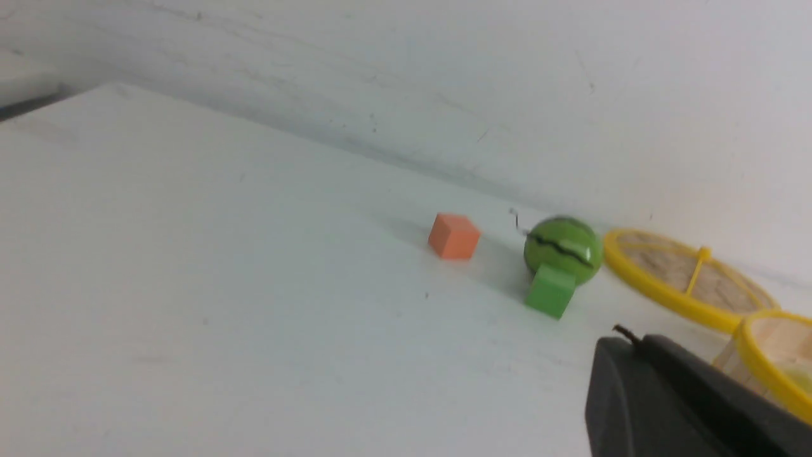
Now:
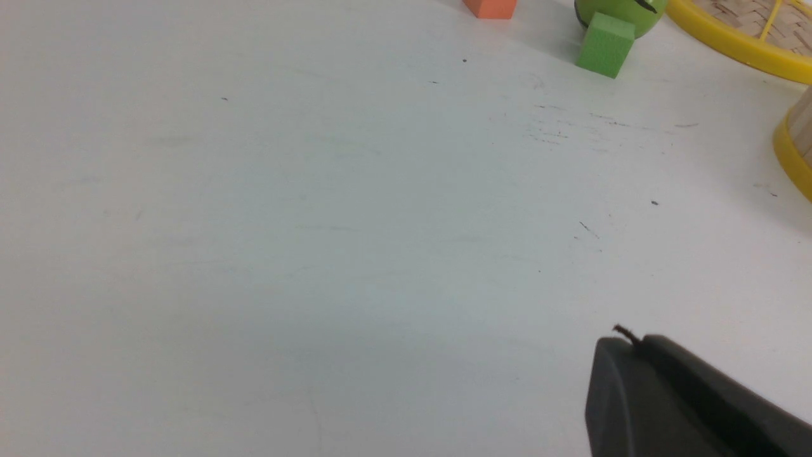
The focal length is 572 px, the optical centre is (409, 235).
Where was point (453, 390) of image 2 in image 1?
out of view
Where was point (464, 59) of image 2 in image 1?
[428, 293]
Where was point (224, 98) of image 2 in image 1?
[209, 317]
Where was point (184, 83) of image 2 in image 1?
[174, 301]
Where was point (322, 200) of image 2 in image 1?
[286, 425]
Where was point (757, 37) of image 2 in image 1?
[684, 291]
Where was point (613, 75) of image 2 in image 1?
[557, 317]
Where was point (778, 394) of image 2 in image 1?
out of view
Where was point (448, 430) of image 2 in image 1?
out of view
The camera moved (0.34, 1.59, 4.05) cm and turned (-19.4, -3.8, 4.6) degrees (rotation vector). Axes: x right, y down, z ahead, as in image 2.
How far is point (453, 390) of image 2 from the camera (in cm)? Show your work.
Match in image 1: out of view, so can't triangulate
Depth by eye ≈ 23.5 cm
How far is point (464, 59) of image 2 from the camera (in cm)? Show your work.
Match in image 1: (428, 293)
Lens distortion: small
With the camera's turn undone = (428, 293) rotated by (19.4, 3.8, -4.6) degrees = (464, 93)
Parallax in y = 93 − 59 = 34 px
Pixels from centre = 93 − 235 = -142 px
Depth = (focal length × move down − pixels from centre × move ahead) / parallax = (572 × 1.59 − (-142) × 4.05) / 34 = (909.48 − (-575.1)) / 34 = 1484.58 / 34 = 43.7 cm
